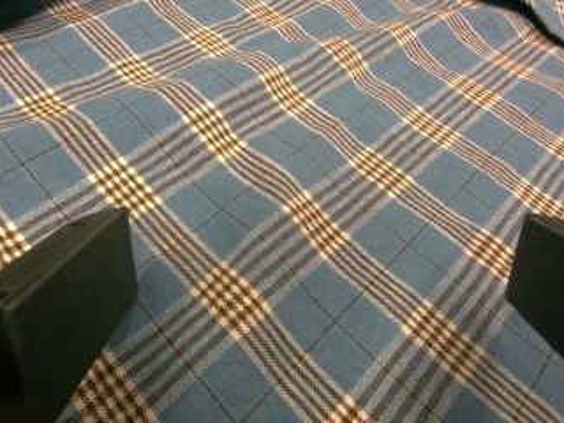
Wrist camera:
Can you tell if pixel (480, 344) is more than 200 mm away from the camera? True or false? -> false
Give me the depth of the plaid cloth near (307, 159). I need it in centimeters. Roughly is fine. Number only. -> 13
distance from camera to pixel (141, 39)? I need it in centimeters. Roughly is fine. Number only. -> 15
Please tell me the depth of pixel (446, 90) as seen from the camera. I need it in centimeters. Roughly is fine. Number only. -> 16
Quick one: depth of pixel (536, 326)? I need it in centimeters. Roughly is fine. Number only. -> 8
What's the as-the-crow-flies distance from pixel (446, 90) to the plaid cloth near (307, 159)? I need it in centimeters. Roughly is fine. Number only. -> 7
